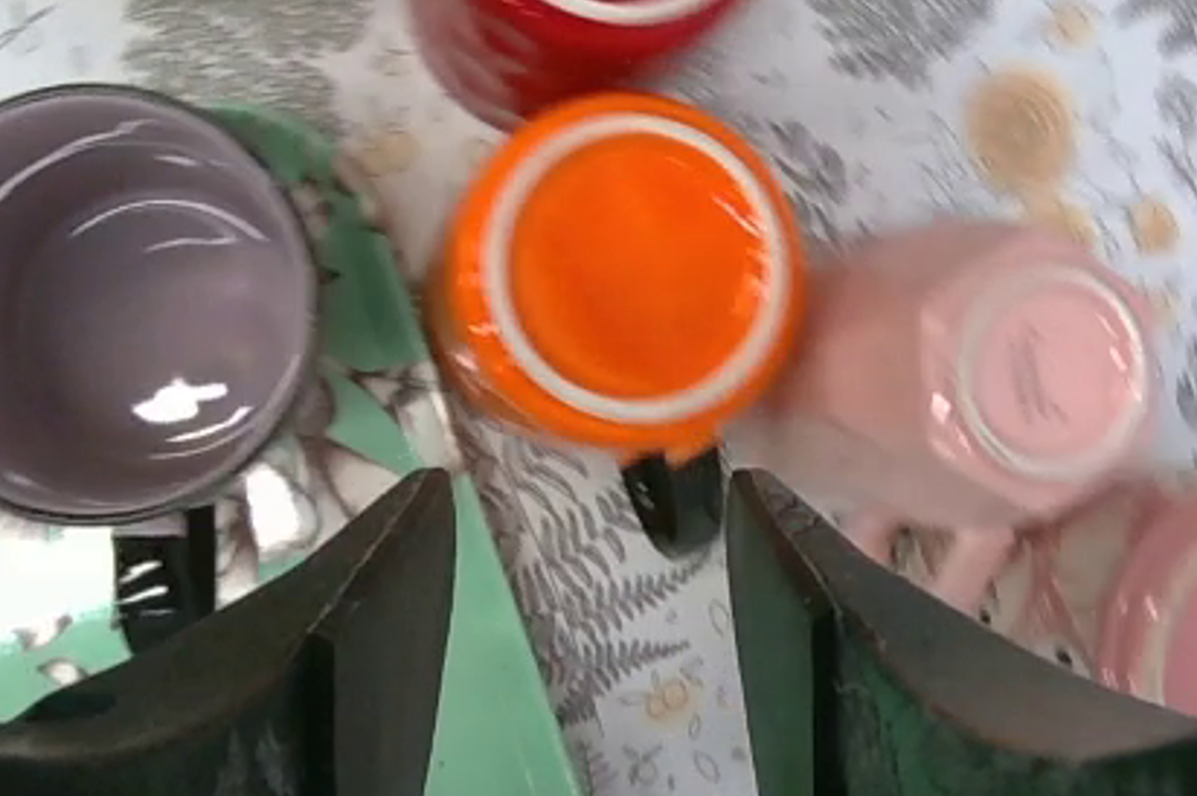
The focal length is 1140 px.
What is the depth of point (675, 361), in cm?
25.9
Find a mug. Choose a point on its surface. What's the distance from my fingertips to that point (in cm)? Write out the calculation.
Where the fingertips would meet: pixel (581, 503), depth ≈ 14.9 cm
Mug: pixel (620, 271), depth ≈ 25.8 cm
Ahead = object depth − fingertip depth = 25.8 − 14.9 = 10.9 cm
Right of the fingertips ≈ 0.7 cm
Down from the fingertips ≈ -3.8 cm
Straight-line distance = √(ahead² + right² + down²) = √(10.9² + 0.7² + (-3.8)²) = 11.6 cm
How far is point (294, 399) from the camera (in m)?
0.24
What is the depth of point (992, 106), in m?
0.37
